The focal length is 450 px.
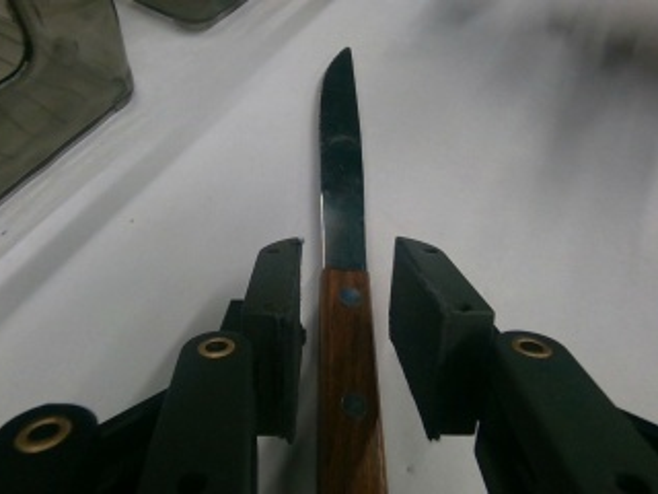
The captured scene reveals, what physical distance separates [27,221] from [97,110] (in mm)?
43

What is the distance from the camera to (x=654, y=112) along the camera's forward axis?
19.6 cm

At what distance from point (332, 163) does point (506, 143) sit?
0.237 ft

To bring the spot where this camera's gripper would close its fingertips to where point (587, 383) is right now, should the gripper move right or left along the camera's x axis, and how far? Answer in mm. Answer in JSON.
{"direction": "right", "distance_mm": 29}

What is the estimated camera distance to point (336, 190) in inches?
5.40

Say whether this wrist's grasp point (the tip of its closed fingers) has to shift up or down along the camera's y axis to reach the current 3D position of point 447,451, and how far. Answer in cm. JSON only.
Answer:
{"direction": "down", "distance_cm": 4.3}

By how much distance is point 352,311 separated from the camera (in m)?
0.10

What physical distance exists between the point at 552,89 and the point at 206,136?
0.483 ft

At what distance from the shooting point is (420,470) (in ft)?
0.35

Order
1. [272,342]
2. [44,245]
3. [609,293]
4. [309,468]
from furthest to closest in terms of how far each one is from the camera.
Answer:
[609,293], [44,245], [309,468], [272,342]

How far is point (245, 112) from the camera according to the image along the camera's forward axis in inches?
6.29

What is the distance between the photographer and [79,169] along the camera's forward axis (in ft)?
0.44

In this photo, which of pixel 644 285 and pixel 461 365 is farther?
pixel 644 285

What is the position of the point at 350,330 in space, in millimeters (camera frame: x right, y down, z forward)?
(5, 19, 100)

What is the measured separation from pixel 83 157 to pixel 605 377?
0.17 metres

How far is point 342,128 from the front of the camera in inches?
6.11

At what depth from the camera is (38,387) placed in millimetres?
101

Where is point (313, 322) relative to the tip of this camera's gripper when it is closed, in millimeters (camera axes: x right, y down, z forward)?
(-8, 12, -5)

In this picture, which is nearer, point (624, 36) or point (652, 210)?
point (652, 210)

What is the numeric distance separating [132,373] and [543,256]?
12.6 cm

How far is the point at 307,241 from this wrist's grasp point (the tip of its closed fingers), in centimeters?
2.0

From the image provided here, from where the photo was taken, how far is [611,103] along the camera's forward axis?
0.641 ft

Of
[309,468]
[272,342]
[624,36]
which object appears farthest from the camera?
[624,36]

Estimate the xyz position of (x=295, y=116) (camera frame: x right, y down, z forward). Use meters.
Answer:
(-0.013, -0.048, 0.162)

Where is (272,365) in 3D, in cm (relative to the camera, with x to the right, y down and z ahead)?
(-0.9, 1.8, 6.8)

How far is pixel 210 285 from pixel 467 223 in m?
0.08

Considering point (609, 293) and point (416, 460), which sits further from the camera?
point (609, 293)
